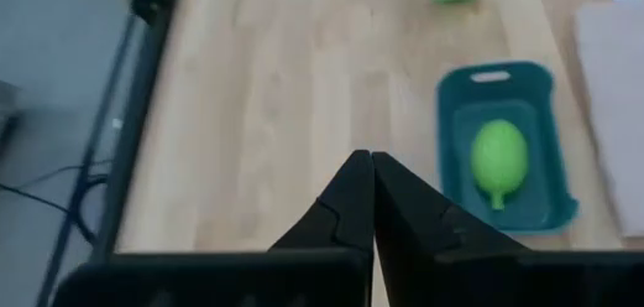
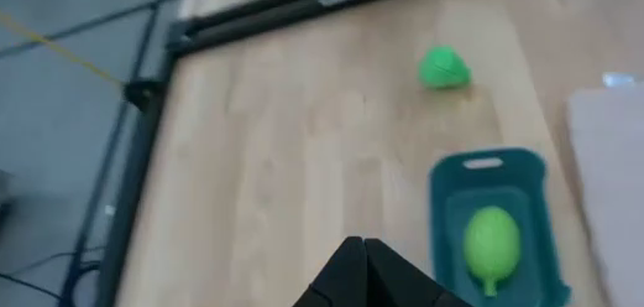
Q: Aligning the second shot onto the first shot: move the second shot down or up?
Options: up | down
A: up
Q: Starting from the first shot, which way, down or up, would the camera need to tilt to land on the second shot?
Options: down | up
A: up
